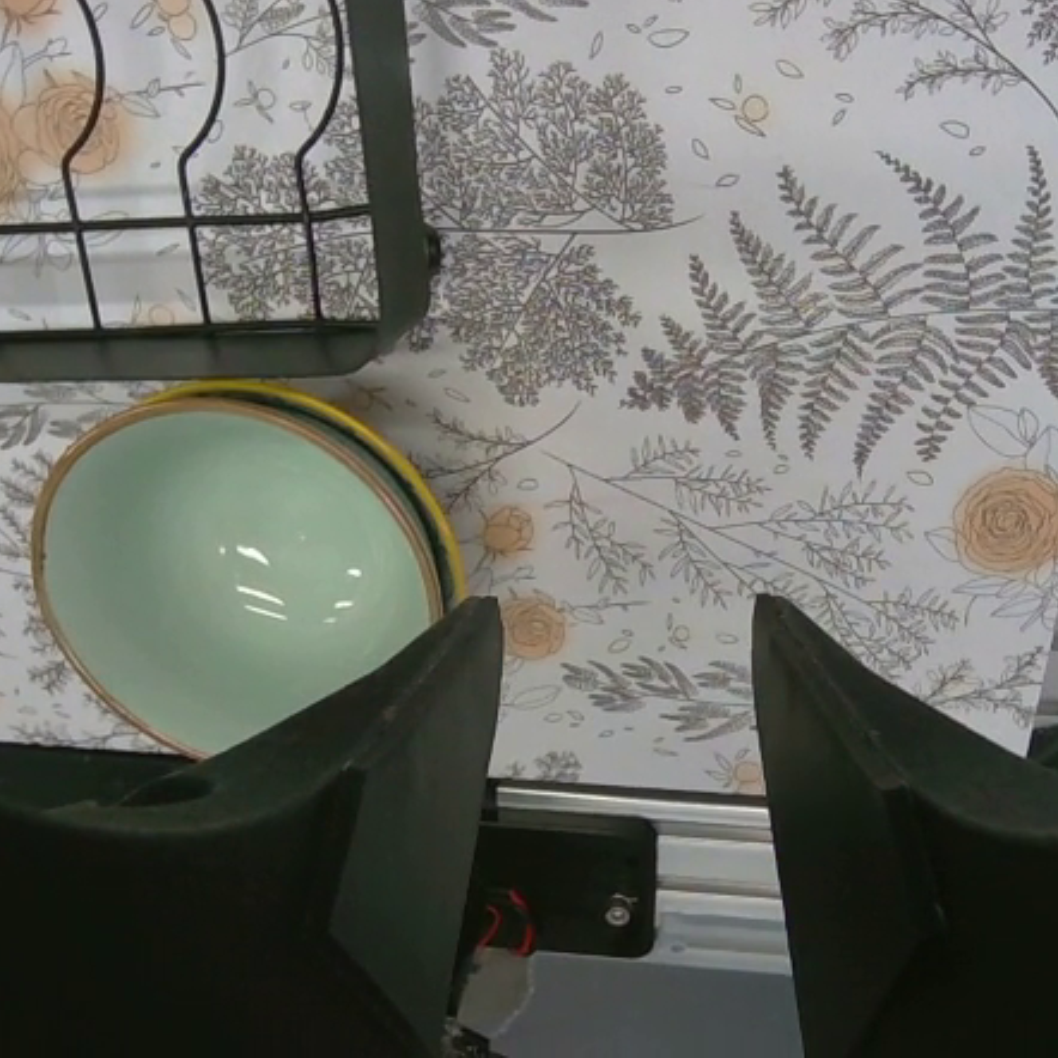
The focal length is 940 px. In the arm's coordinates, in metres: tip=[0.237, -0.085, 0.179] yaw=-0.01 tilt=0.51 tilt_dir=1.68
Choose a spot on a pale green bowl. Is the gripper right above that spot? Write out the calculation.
Pale green bowl: pixel (230, 568)
Spot straight below the gripper: (665, 365)
Offset right in the picture: about -0.137 m
Offset up in the picture: about -0.058 m
Picture right, in the arm's axes = (cos(yaw), sin(yaw)) = (cos(-0.01), sin(-0.01)) = (1.000, -0.010)
Picture up, in the arm's axes = (-sin(yaw), cos(yaw)) = (0.010, 1.000)
Move = offset right * picture right + offset up * picture up = -0.137 * (1.000, -0.010) + (-0.058) * (0.010, 1.000) = (-0.138, -0.057) m
Goal = tip + move = (0.237, -0.085) + (-0.138, -0.057) = (0.099, -0.142) m
Distance to move = sqrt((-0.138)^2 + (-0.057)^2) = 0.149 m
Lined up (within 0.02 m)? 0.149 >= 0.02, so no
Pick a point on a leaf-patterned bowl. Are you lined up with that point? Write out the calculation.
Leaf-patterned bowl: pixel (283, 398)
Spot straight below the gripper: (665, 365)
Offset right in the picture: about -0.104 m
Offset up in the picture: about 0.003 m
Picture right, in the arm's axes = (cos(yaw), sin(yaw)) = (cos(-0.01), sin(-0.01)) = (1.000, -0.010)
Picture up, in the arm's axes = (-sin(yaw), cos(yaw)) = (0.010, 1.000)
Move = offset right * picture right + offset up * picture up = -0.104 * (1.000, -0.010) + 0.003 * (0.010, 1.000) = (-0.104, 0.004) m
Goal = tip + move = (0.237, -0.085) + (-0.104, 0.004) = (0.133, -0.081) m
Distance to move = sqrt((-0.104)^2 + 0.004^2) = 0.104 m
Lined up (within 0.02 m)? 0.104 >= 0.02, so no
